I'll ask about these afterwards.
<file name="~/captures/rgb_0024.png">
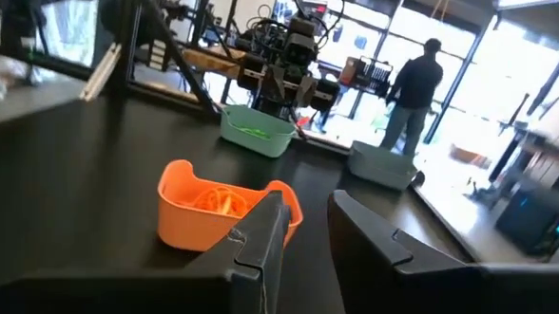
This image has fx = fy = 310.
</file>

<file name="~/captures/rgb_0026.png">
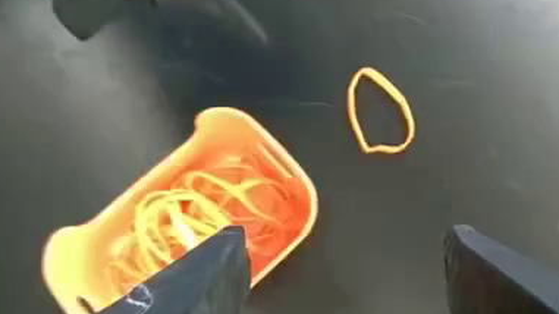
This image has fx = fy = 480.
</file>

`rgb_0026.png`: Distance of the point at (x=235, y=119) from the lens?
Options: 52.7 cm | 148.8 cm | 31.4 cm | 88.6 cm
31.4 cm
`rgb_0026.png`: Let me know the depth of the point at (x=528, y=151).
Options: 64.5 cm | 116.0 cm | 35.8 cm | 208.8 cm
35.8 cm
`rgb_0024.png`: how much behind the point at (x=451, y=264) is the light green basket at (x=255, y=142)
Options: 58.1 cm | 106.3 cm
58.1 cm
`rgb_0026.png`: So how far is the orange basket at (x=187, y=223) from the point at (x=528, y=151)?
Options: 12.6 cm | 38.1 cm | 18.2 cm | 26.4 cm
26.4 cm
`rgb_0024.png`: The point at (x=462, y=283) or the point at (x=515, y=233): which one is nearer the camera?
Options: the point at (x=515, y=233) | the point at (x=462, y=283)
the point at (x=462, y=283)
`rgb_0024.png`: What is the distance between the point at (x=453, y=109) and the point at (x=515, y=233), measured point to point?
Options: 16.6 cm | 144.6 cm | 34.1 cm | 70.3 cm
144.6 cm
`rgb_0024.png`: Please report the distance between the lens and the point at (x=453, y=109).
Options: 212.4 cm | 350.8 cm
350.8 cm
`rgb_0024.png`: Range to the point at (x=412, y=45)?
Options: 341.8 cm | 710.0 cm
341.8 cm
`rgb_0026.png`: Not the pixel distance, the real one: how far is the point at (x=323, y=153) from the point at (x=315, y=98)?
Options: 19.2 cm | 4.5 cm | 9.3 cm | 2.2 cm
4.5 cm
